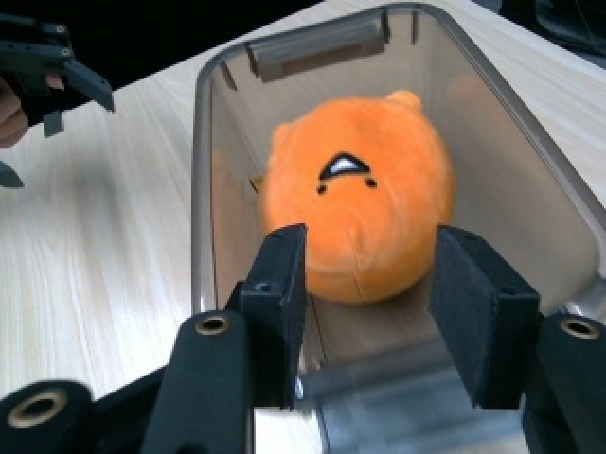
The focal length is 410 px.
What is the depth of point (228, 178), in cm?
23.0
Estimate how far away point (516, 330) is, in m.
0.072
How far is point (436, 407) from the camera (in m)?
0.149
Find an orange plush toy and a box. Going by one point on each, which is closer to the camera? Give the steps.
Orange plush toy: at (358, 180), depth ≈ 21.5 cm
Box: at (398, 46), depth ≈ 28.8 cm
Compare the depths: 21.5 < 28.8
Closer: orange plush toy
